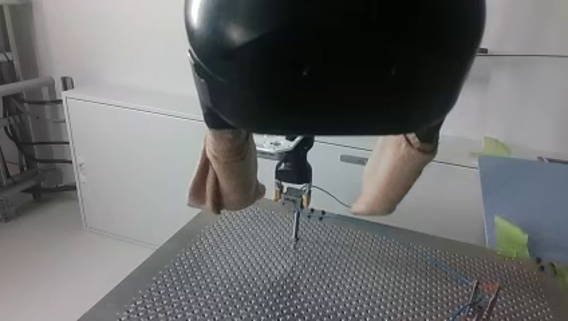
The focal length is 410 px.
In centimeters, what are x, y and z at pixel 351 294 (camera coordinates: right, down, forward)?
(11.8, 22.9, 76.6)

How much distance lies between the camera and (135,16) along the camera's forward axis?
1.758 m

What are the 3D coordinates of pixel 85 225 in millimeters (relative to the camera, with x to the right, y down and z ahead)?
(-1012, 260, 2032)

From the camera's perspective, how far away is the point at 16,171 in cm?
212.9

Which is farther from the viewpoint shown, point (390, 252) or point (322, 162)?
point (322, 162)

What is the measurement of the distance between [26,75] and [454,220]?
2.141 metres

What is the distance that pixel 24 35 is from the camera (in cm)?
198.4

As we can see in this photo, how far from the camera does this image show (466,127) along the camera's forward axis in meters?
1.530

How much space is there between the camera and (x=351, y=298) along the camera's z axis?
756mm

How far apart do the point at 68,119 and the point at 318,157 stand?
1.134 metres

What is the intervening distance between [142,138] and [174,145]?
0.155 metres

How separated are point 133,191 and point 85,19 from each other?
0.810m

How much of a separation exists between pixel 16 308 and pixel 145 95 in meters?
0.976

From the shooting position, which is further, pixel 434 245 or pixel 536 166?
pixel 536 166

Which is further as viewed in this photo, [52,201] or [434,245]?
[52,201]

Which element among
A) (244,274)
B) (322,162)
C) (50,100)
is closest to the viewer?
(244,274)

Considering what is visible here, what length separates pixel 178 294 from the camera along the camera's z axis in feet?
2.397

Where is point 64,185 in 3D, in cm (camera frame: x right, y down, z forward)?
(-122.9, 6.7, 224.6)

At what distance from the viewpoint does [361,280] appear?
2.649 feet

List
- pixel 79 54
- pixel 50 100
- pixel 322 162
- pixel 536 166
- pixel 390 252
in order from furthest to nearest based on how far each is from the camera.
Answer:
pixel 50 100 > pixel 79 54 > pixel 322 162 > pixel 536 166 > pixel 390 252

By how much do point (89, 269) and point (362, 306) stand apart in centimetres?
143.9

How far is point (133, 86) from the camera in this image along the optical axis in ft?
6.236

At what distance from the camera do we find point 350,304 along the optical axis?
743mm
